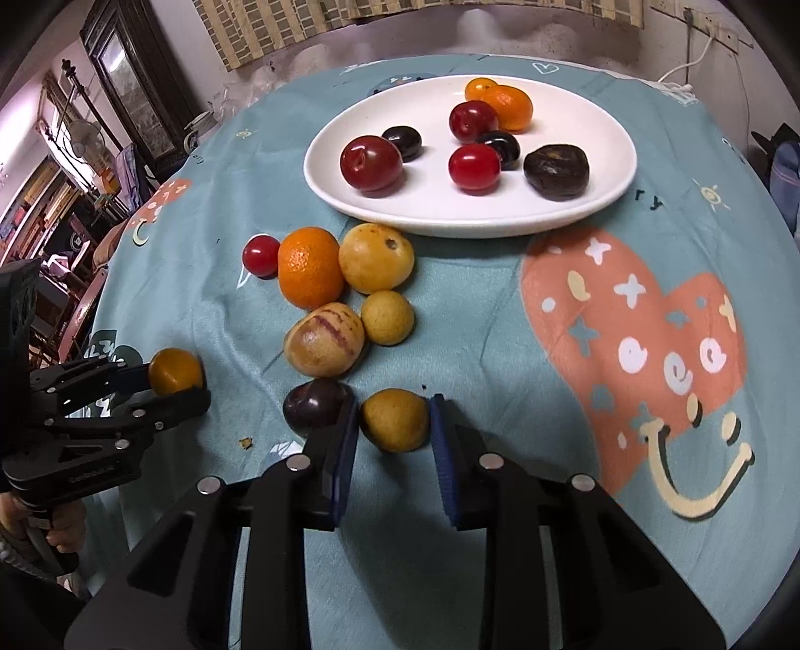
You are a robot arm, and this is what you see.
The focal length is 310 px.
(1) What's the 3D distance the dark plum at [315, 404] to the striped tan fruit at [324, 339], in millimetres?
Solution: 28 millimetres
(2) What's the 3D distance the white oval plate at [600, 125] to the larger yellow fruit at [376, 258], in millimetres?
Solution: 222 millimetres
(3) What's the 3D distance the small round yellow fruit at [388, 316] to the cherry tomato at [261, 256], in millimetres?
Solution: 106 millimetres
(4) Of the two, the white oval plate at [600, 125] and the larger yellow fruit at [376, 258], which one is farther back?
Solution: The white oval plate
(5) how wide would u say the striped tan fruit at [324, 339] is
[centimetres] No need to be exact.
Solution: 4 centimetres
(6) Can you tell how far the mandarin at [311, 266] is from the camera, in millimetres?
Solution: 145 millimetres
